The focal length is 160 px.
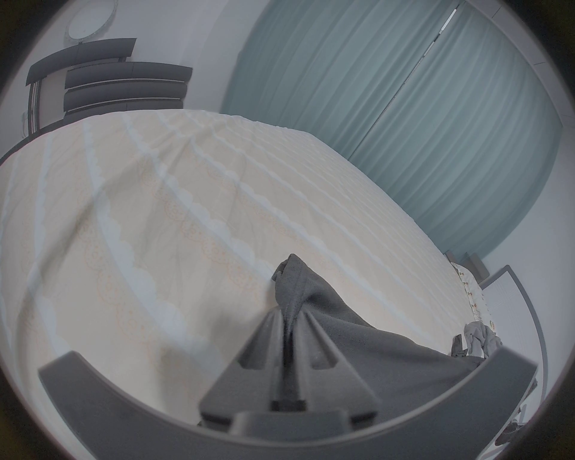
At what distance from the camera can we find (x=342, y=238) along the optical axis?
23.4cm

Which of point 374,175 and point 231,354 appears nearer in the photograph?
point 231,354

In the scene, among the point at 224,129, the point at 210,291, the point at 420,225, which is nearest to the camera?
the point at 210,291

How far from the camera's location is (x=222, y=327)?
0.288 feet

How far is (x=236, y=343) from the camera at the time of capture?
8.5cm

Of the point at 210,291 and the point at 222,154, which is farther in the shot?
the point at 222,154

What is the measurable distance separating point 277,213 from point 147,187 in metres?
0.15

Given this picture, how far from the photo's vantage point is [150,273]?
3.30 inches

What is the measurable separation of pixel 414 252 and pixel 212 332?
0.56 meters

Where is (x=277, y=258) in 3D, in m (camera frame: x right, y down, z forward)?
(-0.009, 0.028, 0.149)

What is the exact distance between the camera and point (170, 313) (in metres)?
0.08

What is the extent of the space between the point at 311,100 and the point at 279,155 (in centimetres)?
123.5

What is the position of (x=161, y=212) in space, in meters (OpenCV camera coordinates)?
(-0.113, -0.016, 0.117)

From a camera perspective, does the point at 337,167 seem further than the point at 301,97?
No

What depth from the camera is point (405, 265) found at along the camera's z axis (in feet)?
0.99

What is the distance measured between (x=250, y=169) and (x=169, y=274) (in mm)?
198

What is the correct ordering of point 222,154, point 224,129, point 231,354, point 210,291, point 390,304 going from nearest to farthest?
1. point 231,354
2. point 210,291
3. point 390,304
4. point 222,154
5. point 224,129

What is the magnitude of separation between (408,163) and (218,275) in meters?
1.41

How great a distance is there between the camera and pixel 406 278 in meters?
0.26

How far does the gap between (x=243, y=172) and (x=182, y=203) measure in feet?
0.37

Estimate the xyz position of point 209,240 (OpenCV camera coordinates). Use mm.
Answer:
(-67, 9, 125)

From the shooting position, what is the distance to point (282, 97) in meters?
1.21

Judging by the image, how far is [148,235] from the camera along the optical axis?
3.87 inches
